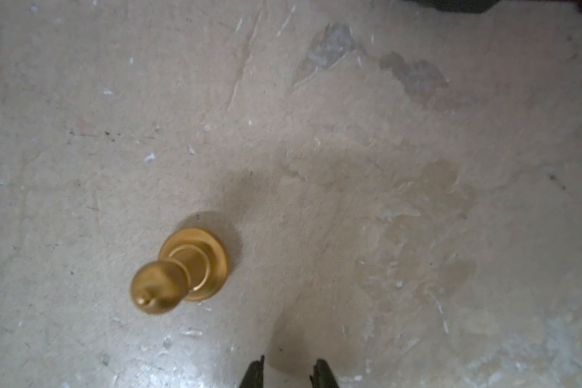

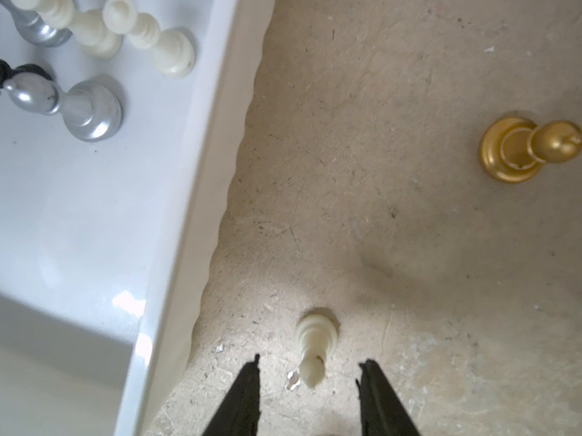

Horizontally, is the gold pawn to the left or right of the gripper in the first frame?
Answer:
Left
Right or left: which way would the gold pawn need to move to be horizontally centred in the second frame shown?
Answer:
Left
